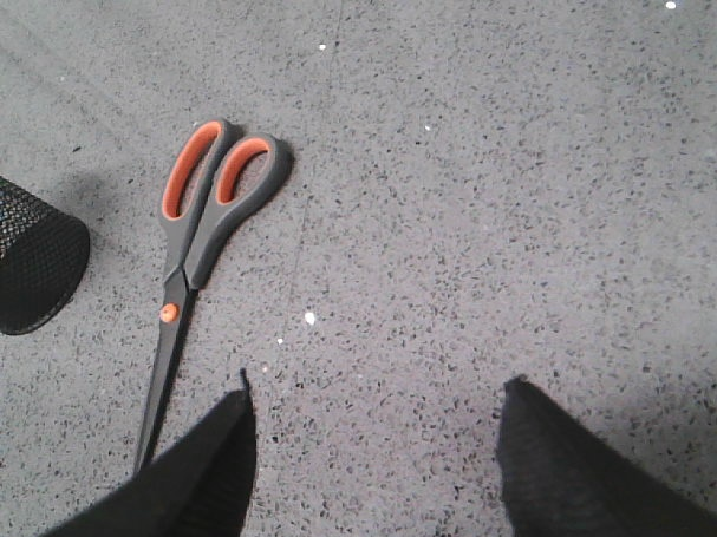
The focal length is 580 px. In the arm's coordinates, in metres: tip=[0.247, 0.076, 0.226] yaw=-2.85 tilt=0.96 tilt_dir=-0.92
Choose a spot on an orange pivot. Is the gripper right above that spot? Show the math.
Orange pivot: at (169, 313)
Spot straight below the gripper: (524, 496)
Error right in the image ≈ -0.164 m
Error up in the image ≈ 0.100 m
Image right, in the arm's axes = (cos(yaw), sin(yaw)) = (cos(-2.85), sin(-2.85)) = (-0.958, -0.287)
Image up, in the arm's axes = (-sin(yaw), cos(yaw)) = (0.287, -0.958)
Move = error right × image right + error up × image up = -0.164 × (-0.958, -0.287) + 0.100 × (0.287, -0.958) = (0.186, -0.049) m
Goal = tip + move = (0.247, 0.076) + (0.186, -0.049) = (0.433, 0.027) m
Distance to move = √(0.186² + (-0.049)²) = 0.192 m
Lined up (within 0.02 m)? 0.192 ≥ 0.02, so no
